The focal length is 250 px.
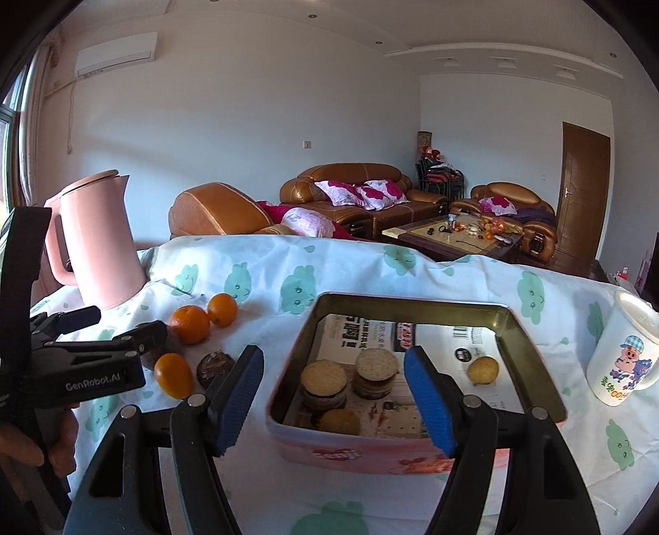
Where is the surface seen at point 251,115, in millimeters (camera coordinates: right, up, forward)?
(-816, 1689, 2046)

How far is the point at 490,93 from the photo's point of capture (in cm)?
261.7

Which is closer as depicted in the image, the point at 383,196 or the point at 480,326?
the point at 480,326

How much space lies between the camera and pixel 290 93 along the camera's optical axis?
2.192 m

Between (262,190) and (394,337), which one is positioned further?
(262,190)

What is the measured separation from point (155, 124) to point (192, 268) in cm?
221.9

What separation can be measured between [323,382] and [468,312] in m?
0.163

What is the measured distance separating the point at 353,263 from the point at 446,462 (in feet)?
0.742

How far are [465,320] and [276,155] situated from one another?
8.812 ft

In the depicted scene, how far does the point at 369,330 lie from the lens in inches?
9.95

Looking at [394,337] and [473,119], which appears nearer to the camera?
[394,337]

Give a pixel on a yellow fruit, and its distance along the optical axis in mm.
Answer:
(483, 369), 178 mm

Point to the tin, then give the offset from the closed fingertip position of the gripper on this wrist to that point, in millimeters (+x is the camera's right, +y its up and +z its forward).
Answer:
(527, 344), offset (169, -17, 38)

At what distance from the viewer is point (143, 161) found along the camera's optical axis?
5.043ft

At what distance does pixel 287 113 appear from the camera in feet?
7.489

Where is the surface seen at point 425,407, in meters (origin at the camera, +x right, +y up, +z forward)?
(0.035, -0.047, 0.083)

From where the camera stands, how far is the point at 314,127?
2.568 metres

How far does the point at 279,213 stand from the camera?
1.403 m

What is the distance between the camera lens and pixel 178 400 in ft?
0.565
